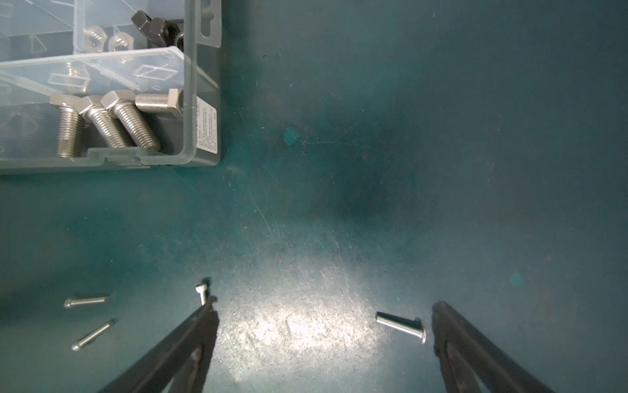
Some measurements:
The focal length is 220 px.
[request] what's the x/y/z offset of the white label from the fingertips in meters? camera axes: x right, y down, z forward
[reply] (-0.089, -0.107, 0.075)
